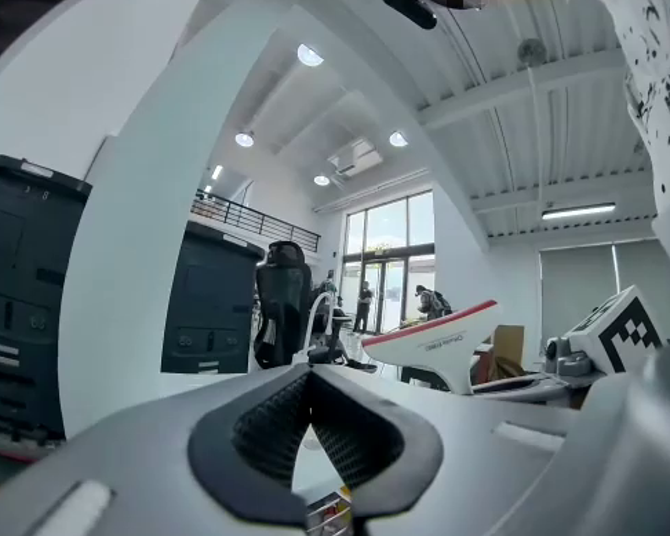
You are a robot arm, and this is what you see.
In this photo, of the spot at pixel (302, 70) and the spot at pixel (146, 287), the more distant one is the spot at pixel (302, 70).
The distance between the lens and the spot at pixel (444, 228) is 4.9 meters.
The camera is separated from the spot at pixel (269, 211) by 6.3 meters.
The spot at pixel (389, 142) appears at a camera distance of 5.1 meters.
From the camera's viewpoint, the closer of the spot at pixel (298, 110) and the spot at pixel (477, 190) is the spot at pixel (477, 190).
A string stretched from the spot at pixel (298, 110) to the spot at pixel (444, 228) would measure 4.8 meters.
